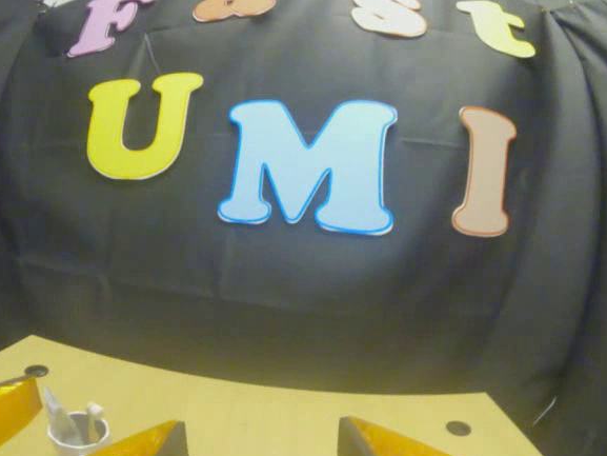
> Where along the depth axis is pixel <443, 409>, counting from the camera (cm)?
55 cm
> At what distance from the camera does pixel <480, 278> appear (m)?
0.65 m
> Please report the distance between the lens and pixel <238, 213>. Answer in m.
0.70 m
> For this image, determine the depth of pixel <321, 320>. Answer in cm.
67 cm
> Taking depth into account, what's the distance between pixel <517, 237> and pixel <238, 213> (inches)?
24 in
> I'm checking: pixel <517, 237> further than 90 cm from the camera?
nope
